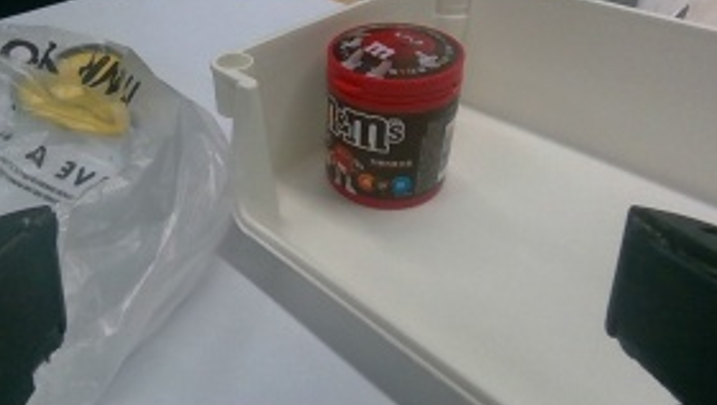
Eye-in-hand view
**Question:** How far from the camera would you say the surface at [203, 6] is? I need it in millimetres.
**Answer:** 503 millimeters.

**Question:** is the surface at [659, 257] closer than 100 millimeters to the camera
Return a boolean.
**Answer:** True

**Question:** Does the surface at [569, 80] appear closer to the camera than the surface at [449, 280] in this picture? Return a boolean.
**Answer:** False

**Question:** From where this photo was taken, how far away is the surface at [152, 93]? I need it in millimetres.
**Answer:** 269 millimeters.

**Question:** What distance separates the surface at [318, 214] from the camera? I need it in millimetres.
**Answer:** 282 millimeters.

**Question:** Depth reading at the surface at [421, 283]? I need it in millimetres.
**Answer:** 252 millimeters.

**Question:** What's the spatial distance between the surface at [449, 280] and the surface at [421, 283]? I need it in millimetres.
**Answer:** 13 millimeters.

